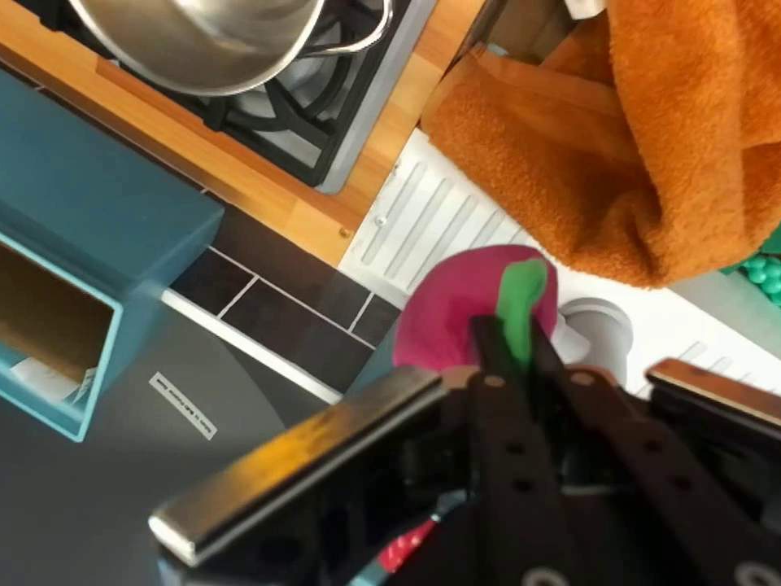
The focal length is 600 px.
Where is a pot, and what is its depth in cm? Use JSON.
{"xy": [207, 45], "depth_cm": 28.6}
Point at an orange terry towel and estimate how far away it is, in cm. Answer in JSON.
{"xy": [705, 131], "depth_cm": 25.3}
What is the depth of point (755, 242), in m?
0.281
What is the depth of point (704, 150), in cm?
25.4
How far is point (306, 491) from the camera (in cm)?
8.6
